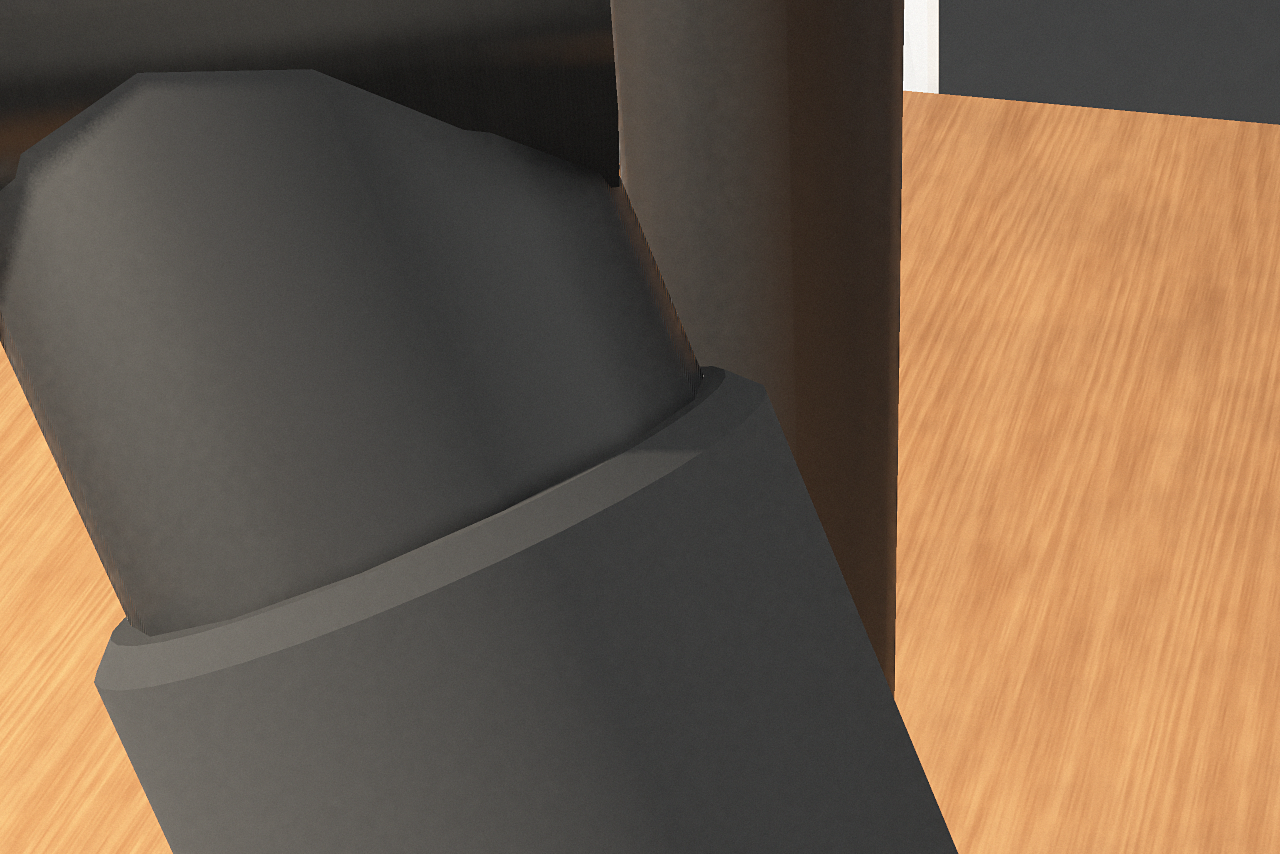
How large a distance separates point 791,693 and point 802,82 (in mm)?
290

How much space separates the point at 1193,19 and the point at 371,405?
9.195ft

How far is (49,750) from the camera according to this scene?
1.075 metres

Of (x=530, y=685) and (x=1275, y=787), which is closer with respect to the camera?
(x=530, y=685)

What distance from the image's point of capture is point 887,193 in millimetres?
543

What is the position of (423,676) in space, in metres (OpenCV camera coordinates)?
(-0.018, 0.021, 0.219)

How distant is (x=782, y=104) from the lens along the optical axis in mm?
509

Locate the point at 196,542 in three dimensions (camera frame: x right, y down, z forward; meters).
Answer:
(-0.039, 0.010, 0.227)

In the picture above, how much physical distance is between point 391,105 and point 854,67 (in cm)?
30.0

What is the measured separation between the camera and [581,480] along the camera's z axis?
22.5cm

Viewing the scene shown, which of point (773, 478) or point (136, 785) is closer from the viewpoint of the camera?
point (773, 478)

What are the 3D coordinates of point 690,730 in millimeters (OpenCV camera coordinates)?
(4, 26, 225)

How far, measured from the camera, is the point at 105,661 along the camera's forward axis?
244 millimetres

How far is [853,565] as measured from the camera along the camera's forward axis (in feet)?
1.994

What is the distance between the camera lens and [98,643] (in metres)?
1.129

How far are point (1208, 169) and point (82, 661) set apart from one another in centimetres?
64.8

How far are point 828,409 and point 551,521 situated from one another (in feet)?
1.155

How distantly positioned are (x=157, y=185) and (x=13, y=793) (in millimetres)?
880

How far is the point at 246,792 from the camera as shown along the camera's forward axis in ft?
0.744

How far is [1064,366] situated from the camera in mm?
1245
